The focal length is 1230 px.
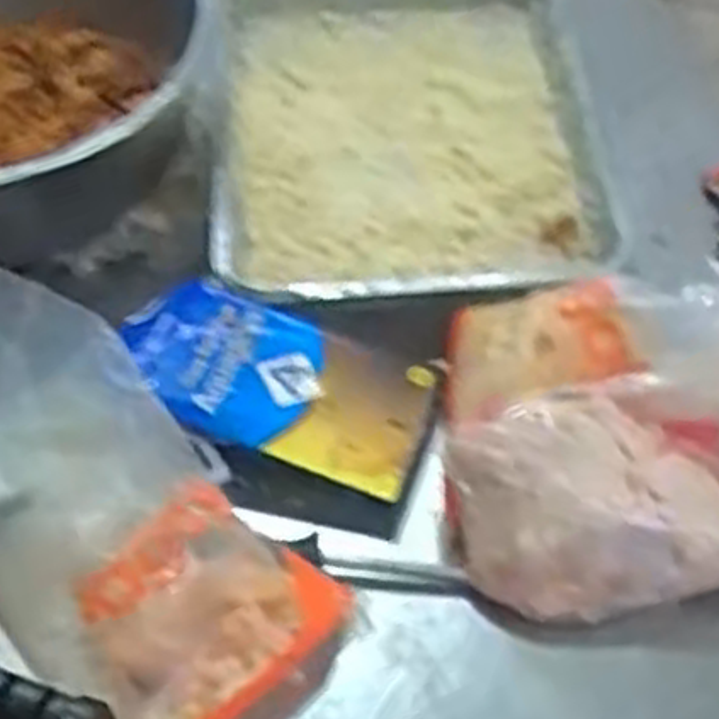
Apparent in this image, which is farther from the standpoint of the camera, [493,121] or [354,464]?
[493,121]

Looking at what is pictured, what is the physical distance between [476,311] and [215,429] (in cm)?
19.5

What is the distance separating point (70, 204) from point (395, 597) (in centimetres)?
39.6

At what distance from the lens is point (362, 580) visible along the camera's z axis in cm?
73.9

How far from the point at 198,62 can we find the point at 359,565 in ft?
1.186

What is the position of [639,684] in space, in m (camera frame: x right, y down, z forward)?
(0.162, 0.188, 0.715)

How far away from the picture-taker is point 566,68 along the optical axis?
102.4 cm

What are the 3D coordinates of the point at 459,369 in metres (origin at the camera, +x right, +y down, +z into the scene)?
(0.065, 0.007, 0.814)

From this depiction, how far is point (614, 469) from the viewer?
714mm

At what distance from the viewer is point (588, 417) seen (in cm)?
73.9

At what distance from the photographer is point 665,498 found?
27.96 inches

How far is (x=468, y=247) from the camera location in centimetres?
94.1

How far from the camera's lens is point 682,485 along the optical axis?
0.717 m

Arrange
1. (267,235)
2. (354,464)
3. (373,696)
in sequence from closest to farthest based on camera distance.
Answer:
(373,696), (354,464), (267,235)

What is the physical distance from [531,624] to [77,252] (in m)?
0.429

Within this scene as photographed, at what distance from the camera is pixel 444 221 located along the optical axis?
955mm

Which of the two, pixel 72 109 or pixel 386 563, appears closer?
pixel 386 563

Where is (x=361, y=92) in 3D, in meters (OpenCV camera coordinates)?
(0.001, -0.221, 1.036)

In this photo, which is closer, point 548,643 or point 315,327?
point 548,643

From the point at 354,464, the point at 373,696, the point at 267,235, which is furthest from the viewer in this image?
the point at 267,235

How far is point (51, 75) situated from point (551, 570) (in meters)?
0.586

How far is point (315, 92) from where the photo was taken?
1.047m

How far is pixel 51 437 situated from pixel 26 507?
0.043m
